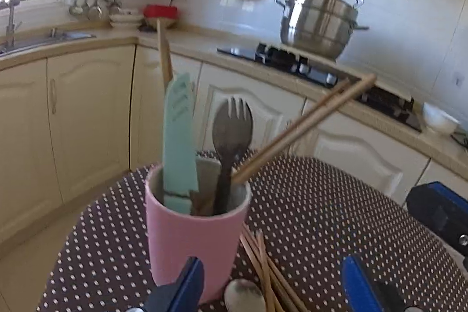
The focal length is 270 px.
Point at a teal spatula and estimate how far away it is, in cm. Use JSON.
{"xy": [179, 144], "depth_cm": 19.7}
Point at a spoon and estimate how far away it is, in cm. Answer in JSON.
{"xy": [246, 302], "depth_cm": 23.3}
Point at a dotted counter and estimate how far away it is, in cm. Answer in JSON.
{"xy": [358, 232], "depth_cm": 38.9}
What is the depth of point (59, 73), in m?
0.687
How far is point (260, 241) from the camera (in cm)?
31.1
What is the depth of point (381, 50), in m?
1.076
